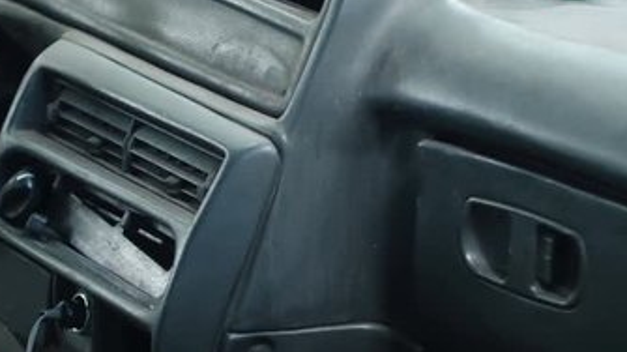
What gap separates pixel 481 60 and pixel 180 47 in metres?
0.31

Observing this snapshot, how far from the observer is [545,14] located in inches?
53.2

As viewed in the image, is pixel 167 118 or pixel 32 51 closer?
pixel 167 118

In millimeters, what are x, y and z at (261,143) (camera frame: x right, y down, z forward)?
(-42, -26, 1314)

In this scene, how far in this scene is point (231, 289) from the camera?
1.32 meters

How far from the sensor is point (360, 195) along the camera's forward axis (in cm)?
135

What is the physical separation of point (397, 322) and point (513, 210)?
181 millimetres

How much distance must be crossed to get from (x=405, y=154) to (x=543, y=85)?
0.15 m

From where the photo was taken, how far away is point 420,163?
1.33 meters

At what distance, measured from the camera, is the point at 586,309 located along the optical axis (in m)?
1.24

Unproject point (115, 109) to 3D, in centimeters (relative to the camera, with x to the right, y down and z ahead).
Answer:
(-18, -6, 147)

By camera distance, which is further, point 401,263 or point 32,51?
point 32,51

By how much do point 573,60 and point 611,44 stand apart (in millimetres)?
43

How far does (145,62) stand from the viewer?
149cm

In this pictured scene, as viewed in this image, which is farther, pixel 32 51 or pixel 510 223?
pixel 32 51

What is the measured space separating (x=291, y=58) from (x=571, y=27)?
9.0 inches

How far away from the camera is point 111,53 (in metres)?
1.51

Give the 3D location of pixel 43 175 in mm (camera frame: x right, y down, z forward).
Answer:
(-254, -1, 1535)

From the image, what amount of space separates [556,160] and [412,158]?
5.9 inches

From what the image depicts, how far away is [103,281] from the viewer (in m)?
1.43

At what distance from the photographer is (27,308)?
1.56 m
